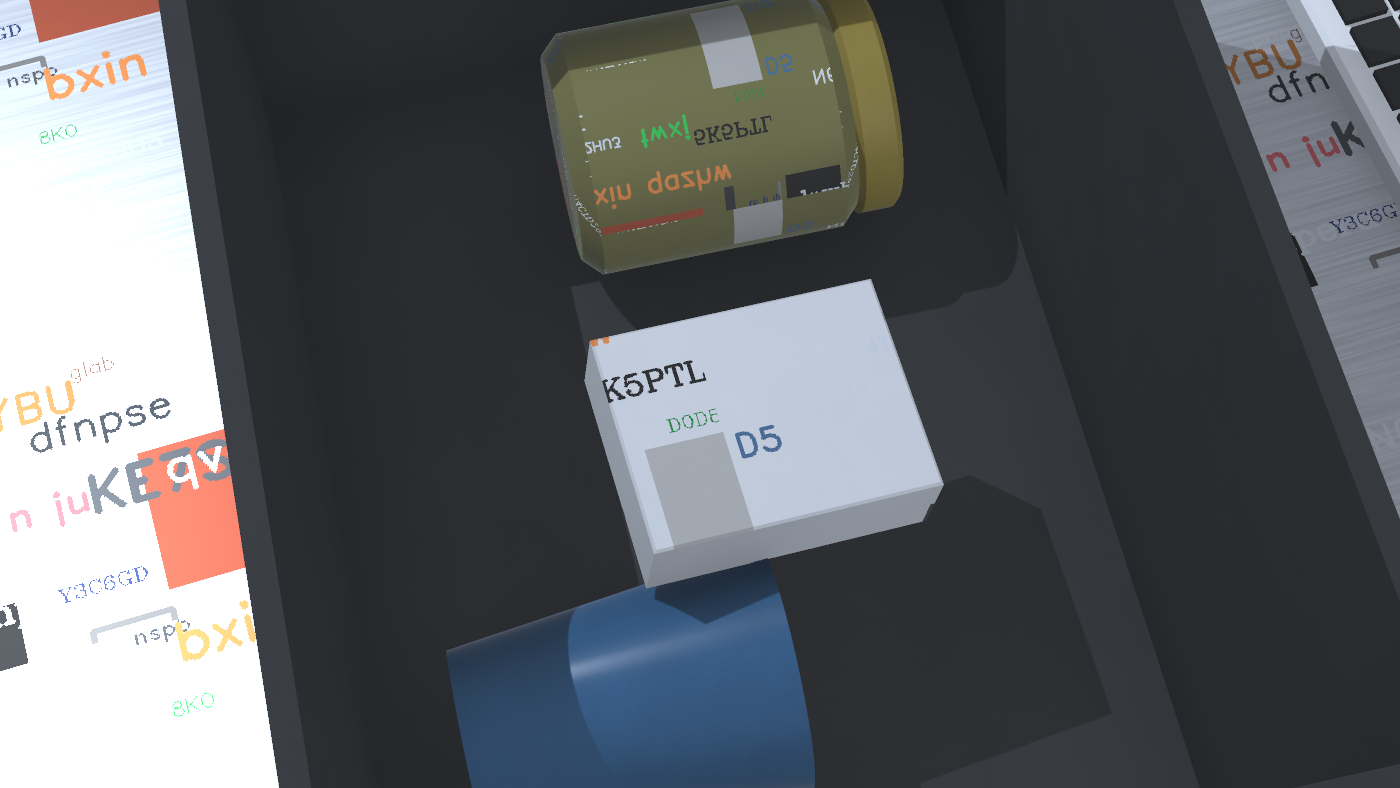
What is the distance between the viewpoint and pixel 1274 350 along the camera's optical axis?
60.1 cm

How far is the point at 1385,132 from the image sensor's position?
2.782ft

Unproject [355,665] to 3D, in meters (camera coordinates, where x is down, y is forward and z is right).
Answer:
(0.083, 0.743, -0.105)

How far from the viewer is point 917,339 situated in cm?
82.6

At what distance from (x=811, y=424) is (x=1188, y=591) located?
123mm

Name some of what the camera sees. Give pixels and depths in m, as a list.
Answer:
- cup (641, 692): 0.700 m

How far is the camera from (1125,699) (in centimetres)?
76.9

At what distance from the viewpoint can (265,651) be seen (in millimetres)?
548

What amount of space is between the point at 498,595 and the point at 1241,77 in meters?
0.33

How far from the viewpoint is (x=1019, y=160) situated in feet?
2.69

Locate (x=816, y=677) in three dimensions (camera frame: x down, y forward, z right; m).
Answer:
(0.090, 0.773, 0.037)

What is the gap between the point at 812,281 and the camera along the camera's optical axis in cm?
83.6

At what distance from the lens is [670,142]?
77.5 cm

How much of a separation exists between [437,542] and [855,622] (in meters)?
0.14

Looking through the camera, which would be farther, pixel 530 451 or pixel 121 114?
pixel 121 114

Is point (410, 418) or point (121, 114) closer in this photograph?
point (410, 418)

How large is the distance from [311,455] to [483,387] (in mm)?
94
